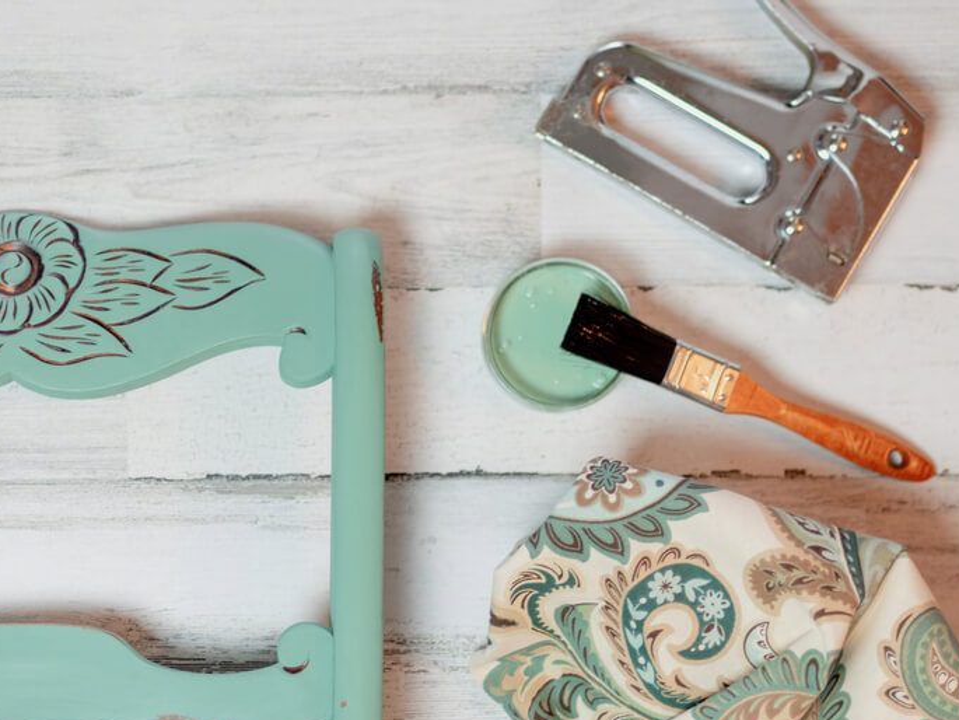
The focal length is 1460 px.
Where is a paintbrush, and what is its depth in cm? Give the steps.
Location: (727, 387)
Opposite edges: (571, 322), (931, 474)
Size in the image = √((931 - 571)² + (474 - 322)²) = 391 px
True size ≈ 21.9 cm
Distance = focal length × true size / size in the image = 1460 × 21.9 / 391 = 81.8 cm
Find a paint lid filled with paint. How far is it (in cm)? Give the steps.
Location: (543, 334)
Opposite edges: (539, 406), (555, 258)
Size in the image = √((555 - 539)² + (406 - 258)²) = 149 px
True size ≈ 8.7 cm
Distance = focal length × true size / size in the image = 1460 × 8.7 / 149 = 85.2 cm
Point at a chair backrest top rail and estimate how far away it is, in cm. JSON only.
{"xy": [7, 301], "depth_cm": 78.9}
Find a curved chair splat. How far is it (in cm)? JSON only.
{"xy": [2, 689], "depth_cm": 77.6}
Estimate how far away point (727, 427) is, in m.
0.861
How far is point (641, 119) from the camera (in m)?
0.852
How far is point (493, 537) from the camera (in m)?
0.862
